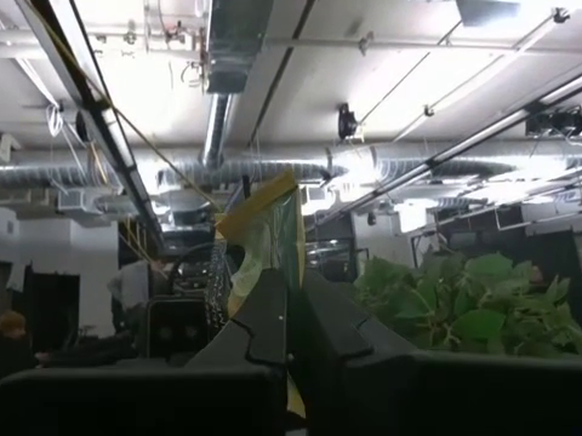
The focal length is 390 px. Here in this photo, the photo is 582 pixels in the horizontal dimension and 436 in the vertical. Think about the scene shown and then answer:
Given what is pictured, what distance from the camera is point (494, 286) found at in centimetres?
41.3

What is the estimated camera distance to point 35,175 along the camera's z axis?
3.717 meters

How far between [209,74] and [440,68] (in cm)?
201.2

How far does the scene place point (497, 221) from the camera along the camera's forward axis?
543.2 cm

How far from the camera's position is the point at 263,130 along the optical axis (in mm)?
4040

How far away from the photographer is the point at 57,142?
369.1 cm

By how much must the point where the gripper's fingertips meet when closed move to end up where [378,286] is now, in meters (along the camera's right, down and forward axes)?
(0.100, 0.059, 0.349)

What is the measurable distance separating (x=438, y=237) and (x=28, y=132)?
4925mm

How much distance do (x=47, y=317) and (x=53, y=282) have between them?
438 mm

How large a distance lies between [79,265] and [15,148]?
168.6cm

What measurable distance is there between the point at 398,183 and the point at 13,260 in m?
4.727

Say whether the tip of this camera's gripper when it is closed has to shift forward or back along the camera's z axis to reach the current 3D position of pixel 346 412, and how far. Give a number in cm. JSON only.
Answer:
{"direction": "back", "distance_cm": 4.8}

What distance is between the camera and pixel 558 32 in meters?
3.133

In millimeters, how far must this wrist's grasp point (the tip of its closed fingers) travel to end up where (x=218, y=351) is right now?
50

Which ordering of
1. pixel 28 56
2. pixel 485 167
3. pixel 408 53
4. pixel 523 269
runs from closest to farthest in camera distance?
1. pixel 523 269
2. pixel 28 56
3. pixel 408 53
4. pixel 485 167

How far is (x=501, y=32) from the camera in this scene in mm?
3041

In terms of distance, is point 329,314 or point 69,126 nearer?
point 329,314

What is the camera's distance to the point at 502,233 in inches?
211.54

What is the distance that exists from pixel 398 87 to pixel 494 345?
3.570 meters

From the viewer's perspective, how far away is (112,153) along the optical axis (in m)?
2.776

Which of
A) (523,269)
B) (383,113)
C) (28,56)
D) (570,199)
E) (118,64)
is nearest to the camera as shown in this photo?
(523,269)

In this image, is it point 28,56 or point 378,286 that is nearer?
point 378,286

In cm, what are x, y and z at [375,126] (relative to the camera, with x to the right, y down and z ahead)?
(86.4, -95.6, 422.4)

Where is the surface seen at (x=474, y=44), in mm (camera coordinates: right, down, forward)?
(1367, -1307, 3101)

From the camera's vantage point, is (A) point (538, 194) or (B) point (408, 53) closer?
(B) point (408, 53)

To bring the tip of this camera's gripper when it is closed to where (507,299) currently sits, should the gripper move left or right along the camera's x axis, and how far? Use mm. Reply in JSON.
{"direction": "right", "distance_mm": 209}

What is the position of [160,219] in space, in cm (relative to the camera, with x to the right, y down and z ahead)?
(-168.1, 2.3, 490.5)
